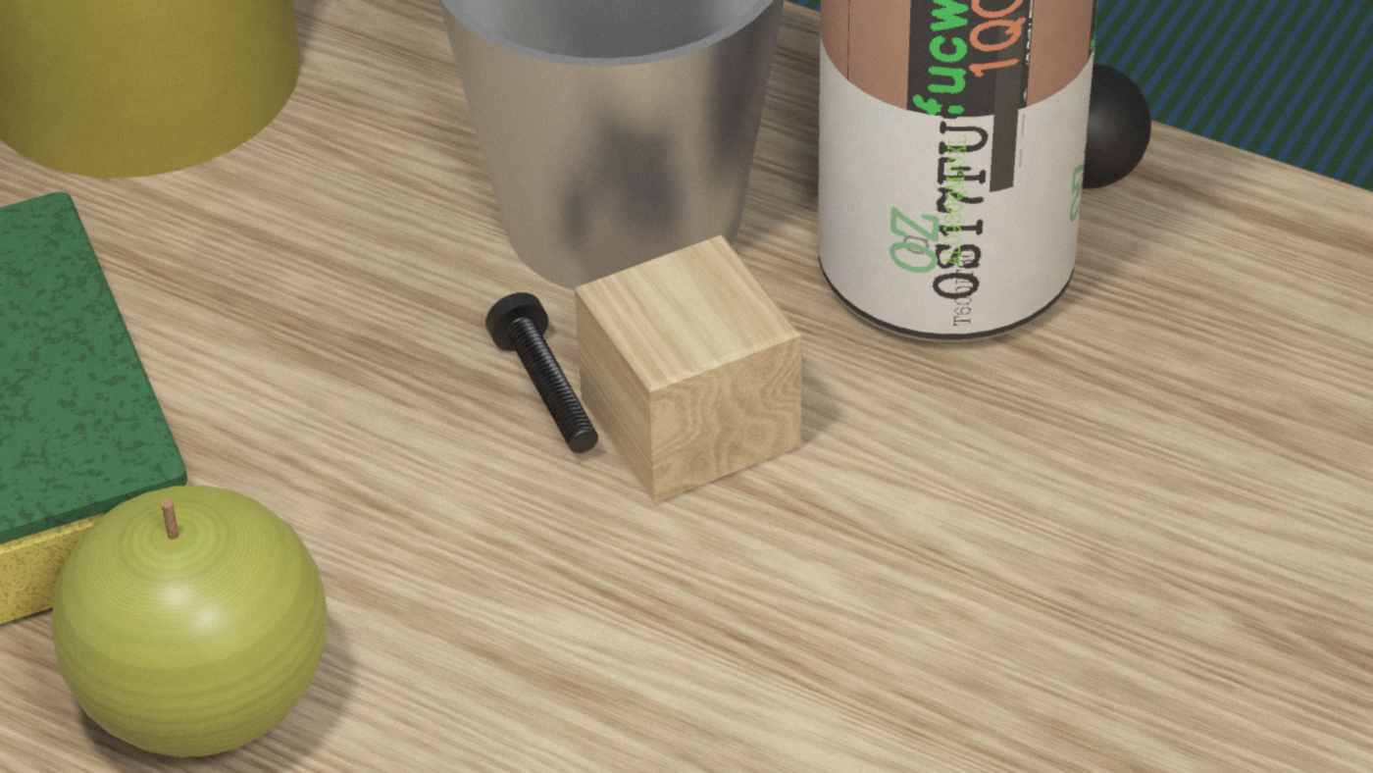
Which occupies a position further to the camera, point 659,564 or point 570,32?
point 570,32

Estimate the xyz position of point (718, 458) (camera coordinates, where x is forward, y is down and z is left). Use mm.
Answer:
(769, 17, -8)

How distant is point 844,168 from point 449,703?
0.538 feet

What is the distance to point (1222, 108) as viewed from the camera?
7.305 ft

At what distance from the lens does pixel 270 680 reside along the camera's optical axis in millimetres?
691

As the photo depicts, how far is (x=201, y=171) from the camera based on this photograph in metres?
0.859

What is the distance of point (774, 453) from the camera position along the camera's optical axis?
77.8 cm

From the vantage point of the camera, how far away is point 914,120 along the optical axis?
0.753 metres

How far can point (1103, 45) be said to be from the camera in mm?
2278

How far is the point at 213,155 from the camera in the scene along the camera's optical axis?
2.829ft

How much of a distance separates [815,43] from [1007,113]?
0.495 feet

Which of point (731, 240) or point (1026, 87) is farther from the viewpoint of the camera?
point (731, 240)

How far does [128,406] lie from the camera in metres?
0.751

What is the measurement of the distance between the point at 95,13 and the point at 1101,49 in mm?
1530

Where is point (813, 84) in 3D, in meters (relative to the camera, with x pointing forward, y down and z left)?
(0.880, -0.083, -0.035)

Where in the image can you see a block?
(689, 367)

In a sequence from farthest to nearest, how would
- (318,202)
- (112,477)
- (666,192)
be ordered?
(318,202)
(666,192)
(112,477)

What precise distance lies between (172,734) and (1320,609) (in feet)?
0.866
